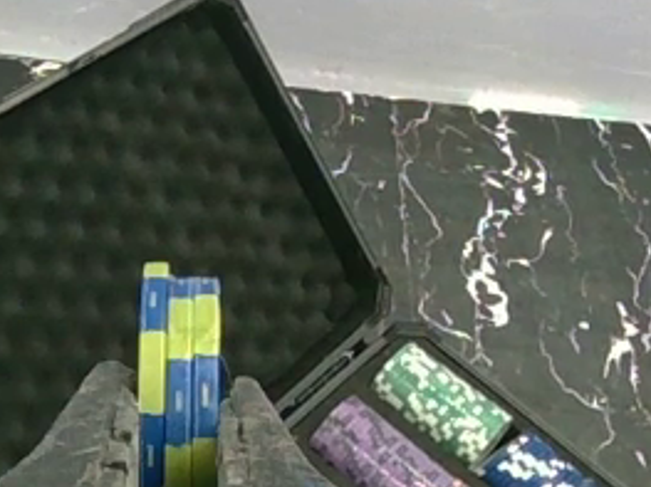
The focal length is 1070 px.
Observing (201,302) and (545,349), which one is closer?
(201,302)

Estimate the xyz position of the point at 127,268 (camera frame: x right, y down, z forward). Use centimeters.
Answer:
(-10.1, 1.2, 53.3)

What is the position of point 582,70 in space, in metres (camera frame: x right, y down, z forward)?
(0.188, -0.128, 0.827)

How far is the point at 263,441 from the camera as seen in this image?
0.368 ft

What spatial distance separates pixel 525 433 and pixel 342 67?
1.134ft

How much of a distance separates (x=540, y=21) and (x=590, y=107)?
0.302 ft

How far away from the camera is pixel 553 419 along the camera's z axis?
0.661 m

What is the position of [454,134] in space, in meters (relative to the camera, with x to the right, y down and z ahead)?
(0.091, -0.079, 0.800)

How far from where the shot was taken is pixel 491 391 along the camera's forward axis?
0.584 meters

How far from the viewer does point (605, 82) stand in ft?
2.744

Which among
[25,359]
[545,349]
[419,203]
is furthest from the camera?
[419,203]

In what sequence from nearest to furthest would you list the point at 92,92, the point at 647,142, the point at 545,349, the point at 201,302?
the point at 201,302 → the point at 92,92 → the point at 545,349 → the point at 647,142

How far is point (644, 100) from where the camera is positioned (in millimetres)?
850

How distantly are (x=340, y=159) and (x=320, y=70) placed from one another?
0.087m

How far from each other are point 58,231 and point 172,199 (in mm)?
69

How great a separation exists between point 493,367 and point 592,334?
0.251 ft

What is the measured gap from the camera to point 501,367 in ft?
2.213

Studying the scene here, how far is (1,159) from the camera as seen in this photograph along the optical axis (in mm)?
496

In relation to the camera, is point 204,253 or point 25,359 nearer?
point 25,359

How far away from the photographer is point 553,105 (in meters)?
0.839

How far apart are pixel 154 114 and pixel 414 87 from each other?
30.8 centimetres

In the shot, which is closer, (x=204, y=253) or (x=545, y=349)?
(x=204, y=253)

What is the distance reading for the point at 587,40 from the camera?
0.806 meters
